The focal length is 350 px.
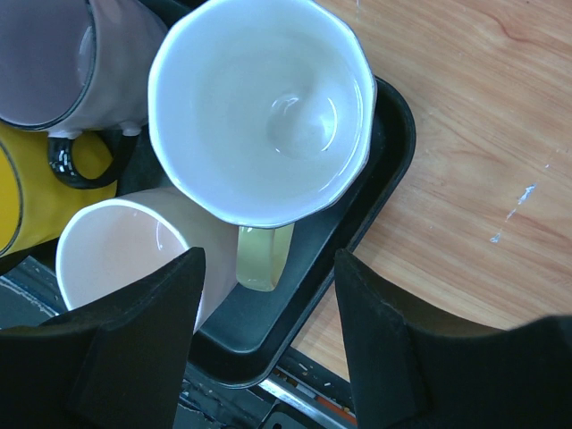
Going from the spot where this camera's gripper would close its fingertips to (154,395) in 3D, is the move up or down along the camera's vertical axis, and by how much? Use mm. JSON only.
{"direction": "down", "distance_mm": 29}

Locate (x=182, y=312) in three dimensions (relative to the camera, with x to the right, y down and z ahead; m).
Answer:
(-0.034, 0.034, 0.117)

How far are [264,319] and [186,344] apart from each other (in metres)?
0.149

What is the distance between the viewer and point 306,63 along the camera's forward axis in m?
0.149

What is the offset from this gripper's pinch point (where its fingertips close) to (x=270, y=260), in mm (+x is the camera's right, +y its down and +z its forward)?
(1, 1, 0)

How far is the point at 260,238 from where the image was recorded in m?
0.145

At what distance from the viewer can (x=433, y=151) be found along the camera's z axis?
214mm

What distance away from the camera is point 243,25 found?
0.127 metres

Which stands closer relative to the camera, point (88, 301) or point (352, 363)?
point (352, 363)

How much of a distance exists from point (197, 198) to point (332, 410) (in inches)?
9.27

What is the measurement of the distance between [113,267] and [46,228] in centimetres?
4.6

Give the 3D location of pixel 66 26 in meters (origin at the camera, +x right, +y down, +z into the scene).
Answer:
(-0.142, -0.122, 0.225)

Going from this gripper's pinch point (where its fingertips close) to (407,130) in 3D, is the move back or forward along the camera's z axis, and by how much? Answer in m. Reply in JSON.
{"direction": "forward", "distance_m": 0.045}

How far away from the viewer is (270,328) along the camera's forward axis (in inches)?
10.48

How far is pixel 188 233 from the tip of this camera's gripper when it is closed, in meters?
0.045

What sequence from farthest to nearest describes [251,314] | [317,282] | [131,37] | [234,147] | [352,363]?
[251,314] → [317,282] → [131,37] → [234,147] → [352,363]

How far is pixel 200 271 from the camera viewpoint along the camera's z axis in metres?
0.143

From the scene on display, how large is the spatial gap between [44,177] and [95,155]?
47 mm

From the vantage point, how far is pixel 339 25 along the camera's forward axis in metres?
0.108

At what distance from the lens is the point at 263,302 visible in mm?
263

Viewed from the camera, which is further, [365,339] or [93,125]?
[93,125]

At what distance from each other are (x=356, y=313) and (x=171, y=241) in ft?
0.615

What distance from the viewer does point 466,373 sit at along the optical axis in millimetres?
49

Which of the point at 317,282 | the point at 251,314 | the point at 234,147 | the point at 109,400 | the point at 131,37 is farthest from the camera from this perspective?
the point at 251,314

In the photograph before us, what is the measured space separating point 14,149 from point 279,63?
151 mm

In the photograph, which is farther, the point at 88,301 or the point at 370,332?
the point at 88,301

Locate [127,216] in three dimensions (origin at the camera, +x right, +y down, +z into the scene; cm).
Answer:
(-9.6, 0.3, 21.4)
